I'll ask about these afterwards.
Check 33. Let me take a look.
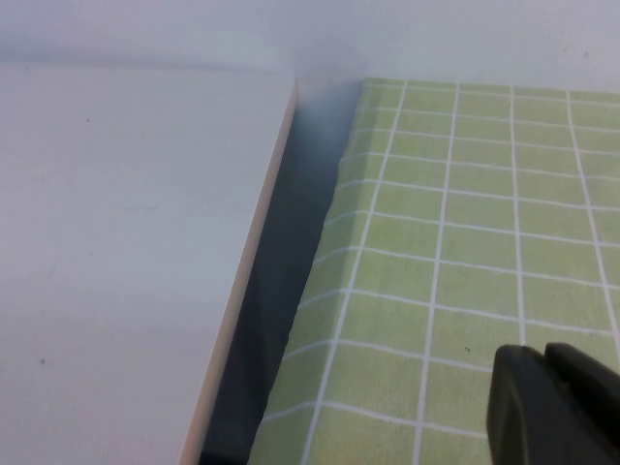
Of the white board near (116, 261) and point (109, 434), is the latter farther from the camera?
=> No
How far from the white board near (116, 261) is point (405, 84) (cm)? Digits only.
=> 32.6
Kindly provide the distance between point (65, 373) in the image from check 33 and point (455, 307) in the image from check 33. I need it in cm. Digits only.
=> 21.6
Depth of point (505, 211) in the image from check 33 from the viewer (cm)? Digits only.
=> 40.1
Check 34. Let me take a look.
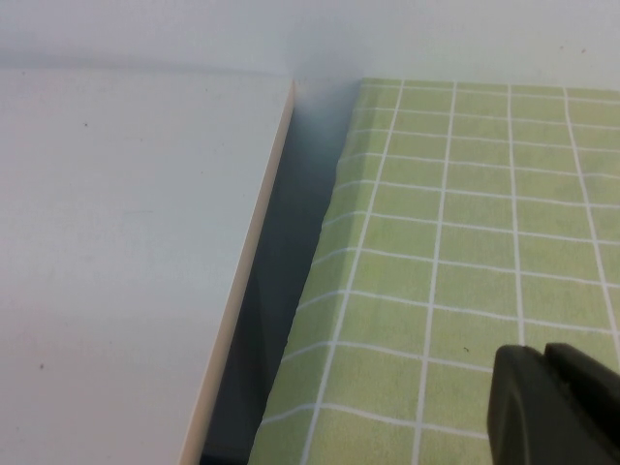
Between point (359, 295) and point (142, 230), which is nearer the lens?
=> point (359, 295)
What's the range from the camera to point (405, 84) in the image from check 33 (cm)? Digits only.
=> 56.3
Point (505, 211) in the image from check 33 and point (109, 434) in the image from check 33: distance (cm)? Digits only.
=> 28.1
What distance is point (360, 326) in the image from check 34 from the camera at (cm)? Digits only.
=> 32.0
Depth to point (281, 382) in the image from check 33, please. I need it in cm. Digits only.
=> 30.3
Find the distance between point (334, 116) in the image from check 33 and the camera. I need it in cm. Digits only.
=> 62.1
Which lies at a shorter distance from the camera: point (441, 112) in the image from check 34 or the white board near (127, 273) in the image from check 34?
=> white board near (127, 273) in the image from check 34
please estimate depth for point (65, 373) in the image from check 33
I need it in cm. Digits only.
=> 31.6
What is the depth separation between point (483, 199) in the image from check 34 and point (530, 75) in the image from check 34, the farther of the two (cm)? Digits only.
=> 13.8
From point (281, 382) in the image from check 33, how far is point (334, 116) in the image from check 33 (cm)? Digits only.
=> 38.0
